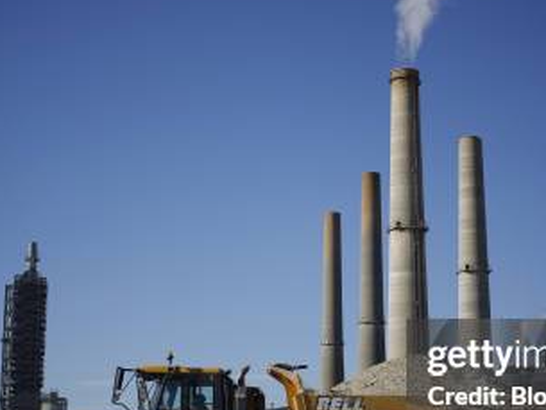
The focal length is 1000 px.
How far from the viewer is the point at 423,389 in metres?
15.6

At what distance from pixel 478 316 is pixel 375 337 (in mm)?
7540

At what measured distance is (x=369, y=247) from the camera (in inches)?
2502

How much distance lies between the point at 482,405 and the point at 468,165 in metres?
46.1

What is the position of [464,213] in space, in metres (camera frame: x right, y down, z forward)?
(11.45, 0.54, 59.67)

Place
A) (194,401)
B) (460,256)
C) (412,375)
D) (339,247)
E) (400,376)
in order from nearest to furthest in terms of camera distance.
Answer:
(194,401) → (412,375) → (400,376) → (460,256) → (339,247)

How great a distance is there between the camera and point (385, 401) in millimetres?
14839

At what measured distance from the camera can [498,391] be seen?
1524cm

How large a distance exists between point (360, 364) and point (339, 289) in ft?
28.4

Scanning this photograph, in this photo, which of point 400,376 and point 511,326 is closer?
point 400,376

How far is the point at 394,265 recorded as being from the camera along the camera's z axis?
2233 inches

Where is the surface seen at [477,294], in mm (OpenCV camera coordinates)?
(12090, 5305, 58902)

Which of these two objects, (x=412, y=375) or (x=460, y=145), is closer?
(x=412, y=375)

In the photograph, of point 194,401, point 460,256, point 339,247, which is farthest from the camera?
point 339,247

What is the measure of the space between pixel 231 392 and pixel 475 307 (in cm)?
4592

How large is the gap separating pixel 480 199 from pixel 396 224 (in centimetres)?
644

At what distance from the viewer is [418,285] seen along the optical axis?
56.1 metres

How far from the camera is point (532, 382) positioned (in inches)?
661

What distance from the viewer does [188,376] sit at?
14570 millimetres

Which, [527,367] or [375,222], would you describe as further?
[375,222]

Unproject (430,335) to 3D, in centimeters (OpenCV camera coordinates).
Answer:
(887, 736, 5598)

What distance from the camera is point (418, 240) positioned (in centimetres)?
5634

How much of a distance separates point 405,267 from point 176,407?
42.6 m
